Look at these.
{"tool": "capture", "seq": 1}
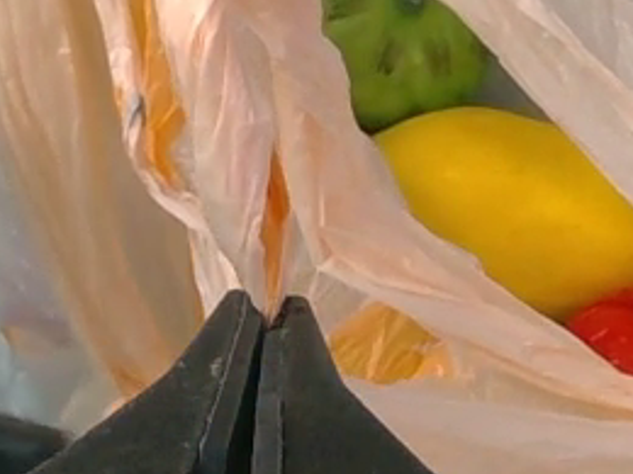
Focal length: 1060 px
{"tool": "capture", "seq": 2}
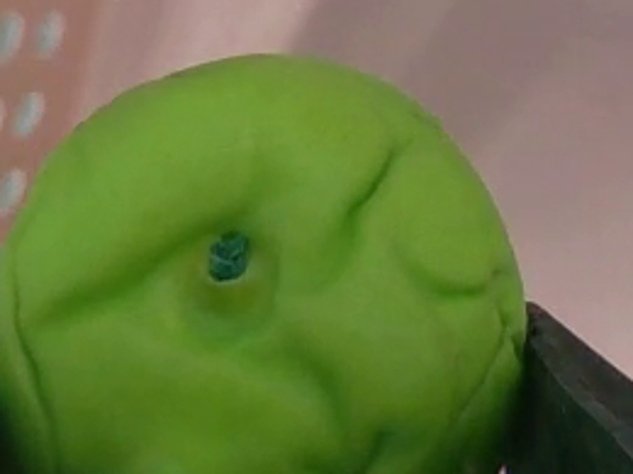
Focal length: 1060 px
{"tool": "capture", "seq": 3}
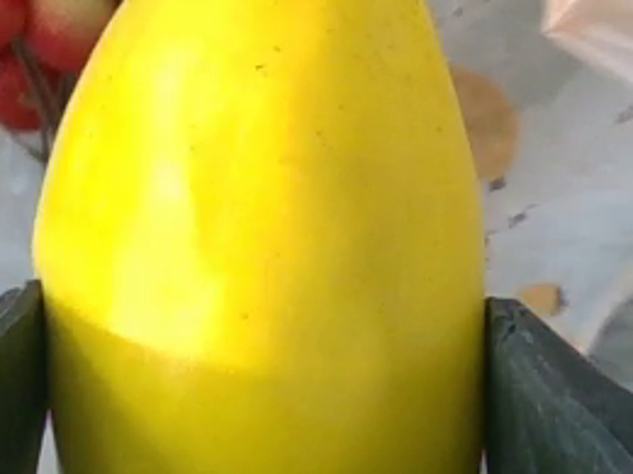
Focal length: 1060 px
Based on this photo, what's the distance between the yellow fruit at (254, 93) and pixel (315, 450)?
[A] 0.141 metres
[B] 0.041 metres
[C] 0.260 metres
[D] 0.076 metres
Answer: [B] 0.041 metres
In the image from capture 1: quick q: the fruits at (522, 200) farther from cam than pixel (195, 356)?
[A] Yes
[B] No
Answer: [A] Yes
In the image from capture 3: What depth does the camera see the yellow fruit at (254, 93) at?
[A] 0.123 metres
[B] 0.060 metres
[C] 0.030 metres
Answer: [A] 0.123 metres
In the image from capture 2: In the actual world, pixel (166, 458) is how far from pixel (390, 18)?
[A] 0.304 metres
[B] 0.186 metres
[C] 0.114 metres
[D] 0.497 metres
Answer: [C] 0.114 metres
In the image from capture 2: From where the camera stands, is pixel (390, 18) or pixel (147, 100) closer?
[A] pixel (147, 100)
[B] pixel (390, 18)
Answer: [A] pixel (147, 100)
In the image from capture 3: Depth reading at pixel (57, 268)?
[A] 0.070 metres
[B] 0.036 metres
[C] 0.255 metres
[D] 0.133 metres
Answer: [D] 0.133 metres
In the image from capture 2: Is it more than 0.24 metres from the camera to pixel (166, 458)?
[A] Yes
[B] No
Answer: [B] No
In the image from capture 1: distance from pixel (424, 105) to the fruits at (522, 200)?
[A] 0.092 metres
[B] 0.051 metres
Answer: [B] 0.051 metres
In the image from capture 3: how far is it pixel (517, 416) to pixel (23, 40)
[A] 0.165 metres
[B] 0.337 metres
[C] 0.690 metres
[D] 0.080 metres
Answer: [B] 0.337 metres
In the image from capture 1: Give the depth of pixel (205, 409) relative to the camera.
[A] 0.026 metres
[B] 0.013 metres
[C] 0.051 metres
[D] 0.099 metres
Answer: [D] 0.099 metres
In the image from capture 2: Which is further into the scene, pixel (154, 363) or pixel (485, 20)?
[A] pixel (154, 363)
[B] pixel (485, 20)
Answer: [B] pixel (485, 20)
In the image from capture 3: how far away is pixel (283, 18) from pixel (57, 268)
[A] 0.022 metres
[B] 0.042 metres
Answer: [B] 0.042 metres
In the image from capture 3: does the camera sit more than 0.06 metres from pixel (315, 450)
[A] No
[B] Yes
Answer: [B] Yes
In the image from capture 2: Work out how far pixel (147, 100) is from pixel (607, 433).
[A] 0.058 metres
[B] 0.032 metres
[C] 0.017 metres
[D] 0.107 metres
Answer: [A] 0.058 metres
